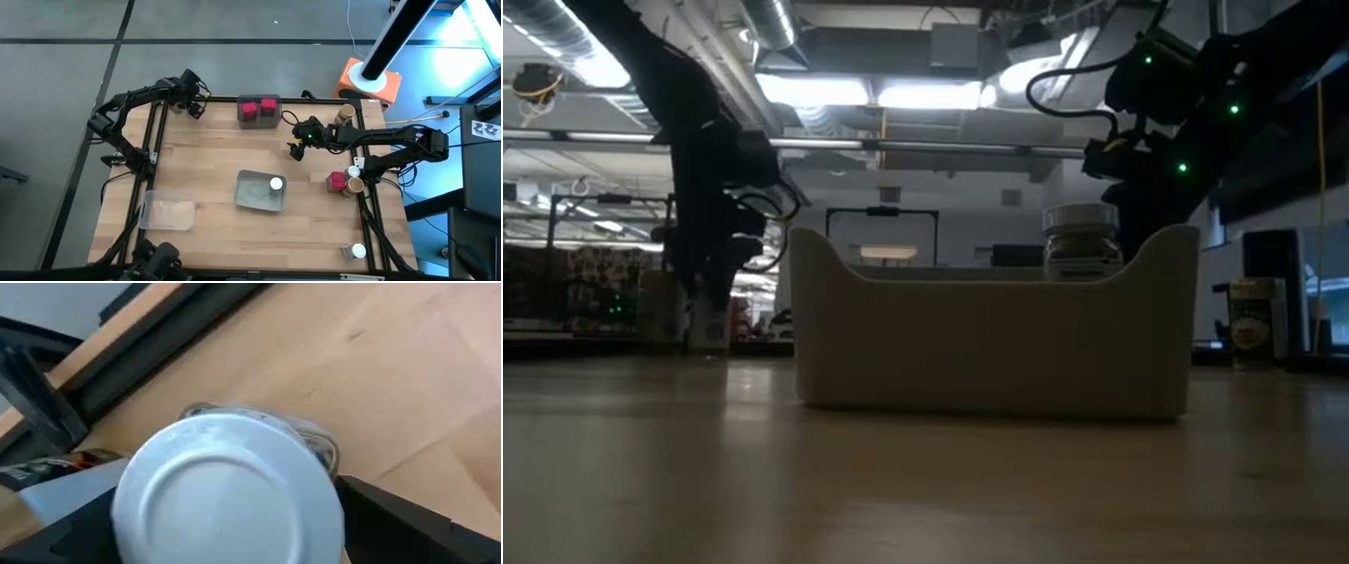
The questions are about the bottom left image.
**How far are the tips of the gripper jaws from the round white-topped spice jar at pixel x=225, y=520 (inches)? Number only.**
1.4

**By how much should the gripper move forward to bring its tips level with the corner bracket at pixel x=25, y=381 (inches)? Number only.**
2.6

**distance left right from fingers to the corner bracket at pixel x=25, y=381 (inches)?**
left 3.6

